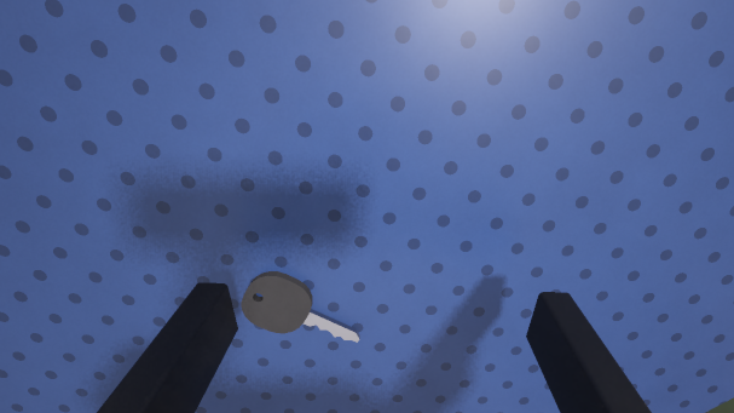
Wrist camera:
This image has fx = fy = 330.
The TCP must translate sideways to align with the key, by 3.9 cm to the left.
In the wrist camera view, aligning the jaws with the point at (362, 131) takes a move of 0.7 cm to the left and 5.1 cm up.
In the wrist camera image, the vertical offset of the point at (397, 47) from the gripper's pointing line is 7.6 cm up.
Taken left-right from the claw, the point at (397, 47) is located 0.4 cm to the right.
